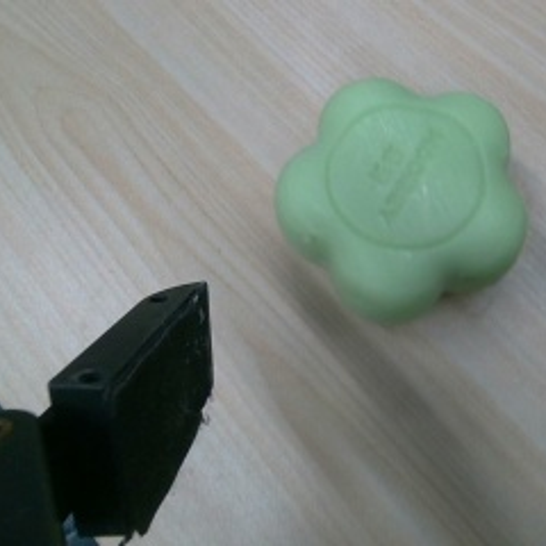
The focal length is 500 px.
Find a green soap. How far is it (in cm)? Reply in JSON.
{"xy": [401, 212], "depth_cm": 11.6}
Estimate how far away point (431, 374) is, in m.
0.143
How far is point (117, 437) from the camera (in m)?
0.064
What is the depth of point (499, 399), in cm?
14.0
